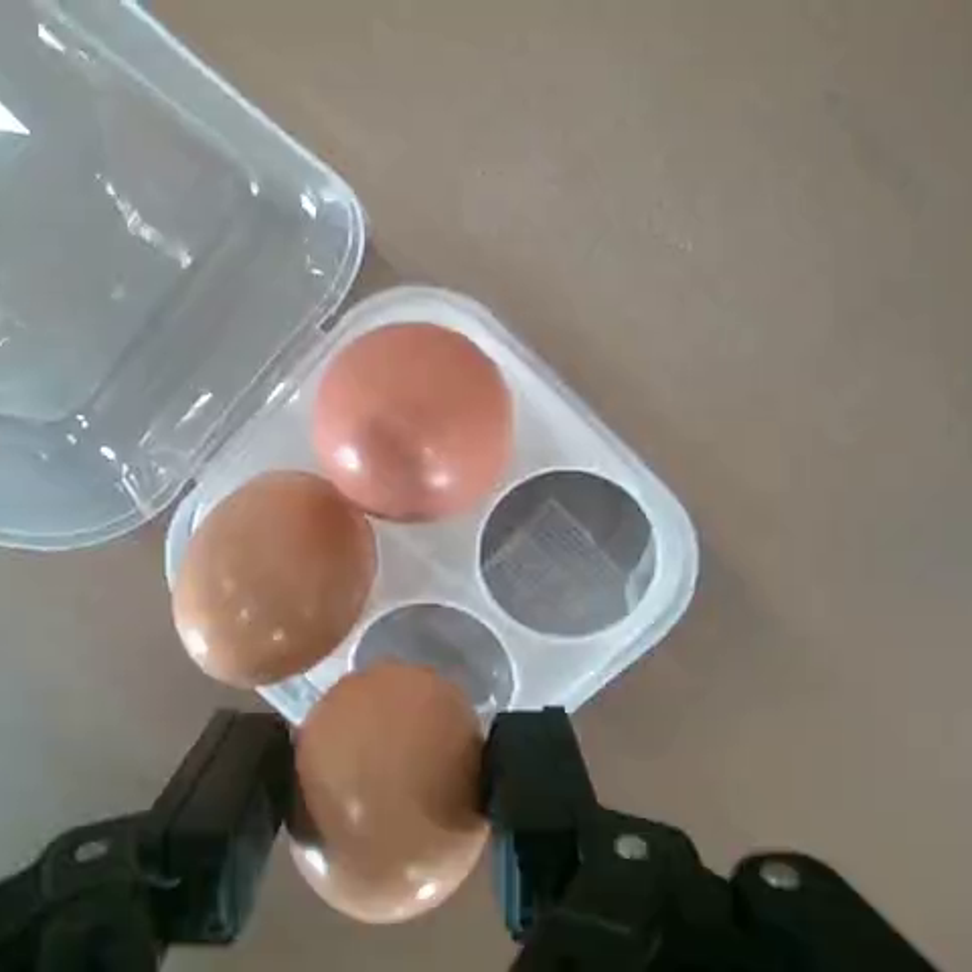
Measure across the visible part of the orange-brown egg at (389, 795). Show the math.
Real span ~ 4.2 cm
Endpoints: (389, 663), (389, 922)
Apparent span = 922 - 663 = 259 px
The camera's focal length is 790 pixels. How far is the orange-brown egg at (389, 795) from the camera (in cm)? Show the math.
Distance = focal length * real span / apparent span = 790 * 4.2 / 259 = 12.8 cm
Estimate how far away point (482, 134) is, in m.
0.192
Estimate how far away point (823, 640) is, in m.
0.213
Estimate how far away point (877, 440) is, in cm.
19.9
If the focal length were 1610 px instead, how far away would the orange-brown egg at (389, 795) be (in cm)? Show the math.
Distance = focal length * real span / apparent span = 1610 * 4.2 / 259 = 26.1 cm
